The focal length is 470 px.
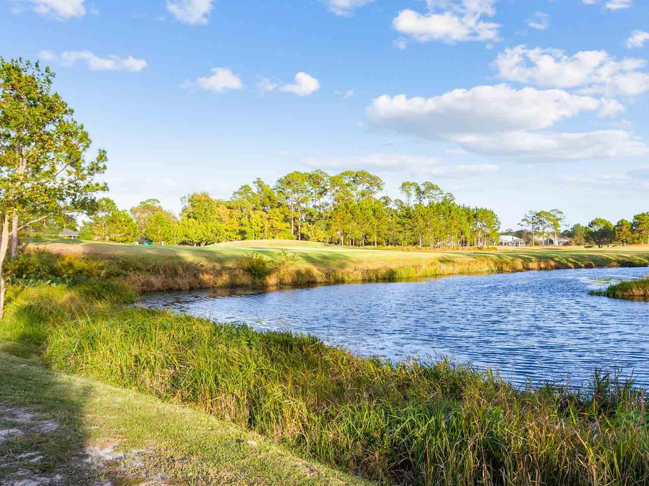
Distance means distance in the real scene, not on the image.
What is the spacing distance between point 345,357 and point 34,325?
9.55m

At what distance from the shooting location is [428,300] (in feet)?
93.8

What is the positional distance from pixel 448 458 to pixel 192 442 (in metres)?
3.07

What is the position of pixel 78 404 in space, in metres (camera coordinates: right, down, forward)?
(-3.53, 2.35, 7.42)

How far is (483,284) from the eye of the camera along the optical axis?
37139 mm

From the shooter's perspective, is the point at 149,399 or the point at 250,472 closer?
the point at 250,472

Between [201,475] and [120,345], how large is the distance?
7109 mm

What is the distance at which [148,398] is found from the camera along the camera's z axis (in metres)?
8.29

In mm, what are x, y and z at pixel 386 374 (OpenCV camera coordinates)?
(1337, 2777, 9905)

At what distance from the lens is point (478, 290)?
3296 centimetres

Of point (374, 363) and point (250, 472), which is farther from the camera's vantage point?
point (374, 363)

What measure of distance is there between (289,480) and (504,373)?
8583 millimetres

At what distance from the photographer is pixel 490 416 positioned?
5.99 metres

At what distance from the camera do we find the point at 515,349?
48.4ft

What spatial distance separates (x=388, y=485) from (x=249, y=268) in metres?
34.4

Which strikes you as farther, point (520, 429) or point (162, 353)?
point (162, 353)

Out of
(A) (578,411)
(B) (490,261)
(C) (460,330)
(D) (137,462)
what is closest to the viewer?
(D) (137,462)

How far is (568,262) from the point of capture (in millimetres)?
60151

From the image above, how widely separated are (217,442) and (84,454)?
1392 mm

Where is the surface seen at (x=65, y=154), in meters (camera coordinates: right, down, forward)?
(-7.97, -2.78, 15.66)

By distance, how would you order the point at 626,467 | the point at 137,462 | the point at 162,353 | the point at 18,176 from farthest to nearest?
the point at 18,176, the point at 162,353, the point at 137,462, the point at 626,467

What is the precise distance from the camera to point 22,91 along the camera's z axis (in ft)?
47.4

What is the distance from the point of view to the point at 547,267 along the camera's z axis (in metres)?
57.1
